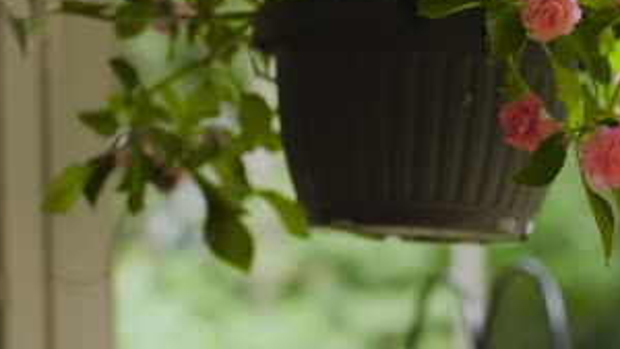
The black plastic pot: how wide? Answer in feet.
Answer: 0.8 feet.
